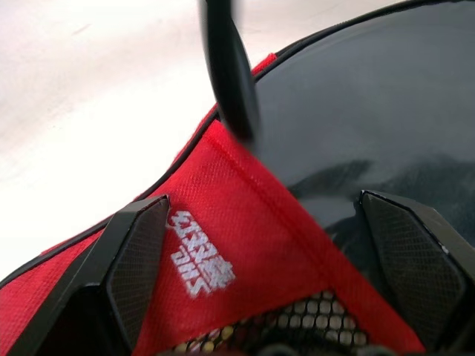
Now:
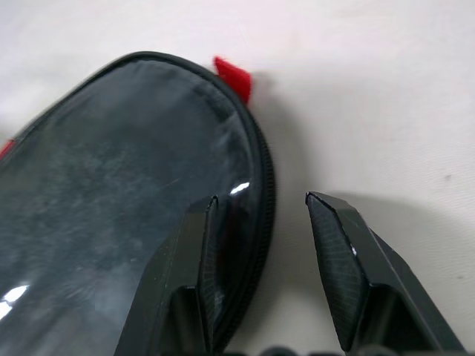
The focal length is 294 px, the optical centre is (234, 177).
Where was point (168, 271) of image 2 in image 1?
on the gripper
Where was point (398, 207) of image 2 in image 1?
out of view
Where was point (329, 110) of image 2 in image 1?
out of view
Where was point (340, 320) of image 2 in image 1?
on the gripper
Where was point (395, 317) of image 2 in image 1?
on the gripper
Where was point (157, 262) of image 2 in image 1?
on the gripper
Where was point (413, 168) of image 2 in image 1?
out of view
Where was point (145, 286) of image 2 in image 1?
on the gripper
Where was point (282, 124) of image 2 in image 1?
out of view
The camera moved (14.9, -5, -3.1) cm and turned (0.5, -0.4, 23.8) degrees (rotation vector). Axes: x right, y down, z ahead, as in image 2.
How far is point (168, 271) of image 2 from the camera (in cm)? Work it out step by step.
Match in image 1: it moves with the camera, so can't triangulate
Estimated depth ≈ 6.6 cm
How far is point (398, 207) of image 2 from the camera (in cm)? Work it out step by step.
Match in image 1: out of view, so can't triangulate
Estimated depth ≈ 10.3 cm
